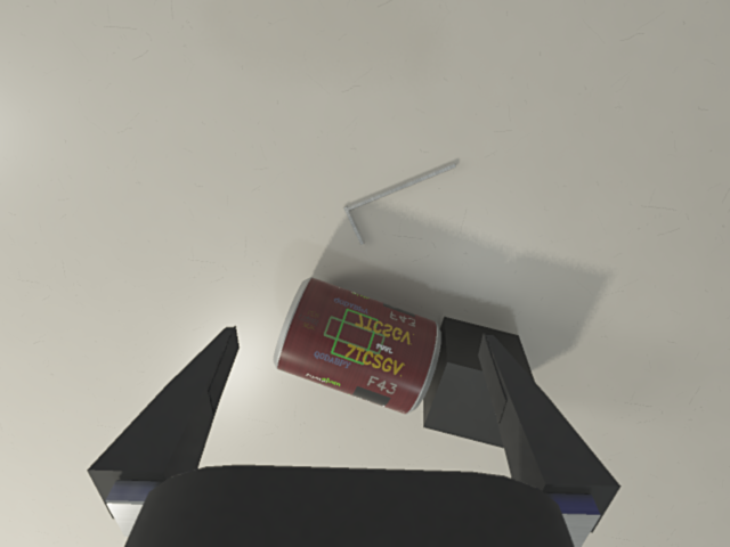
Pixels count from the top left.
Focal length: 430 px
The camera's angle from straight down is 26 degrees.
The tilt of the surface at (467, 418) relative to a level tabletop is 0 degrees.
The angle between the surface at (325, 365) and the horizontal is 1 degree.
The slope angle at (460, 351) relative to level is 90 degrees.
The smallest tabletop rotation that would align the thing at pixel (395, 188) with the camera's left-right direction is 24 degrees.
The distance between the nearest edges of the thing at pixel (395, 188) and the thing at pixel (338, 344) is 3.6cm.
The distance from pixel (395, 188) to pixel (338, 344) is 11.8cm.
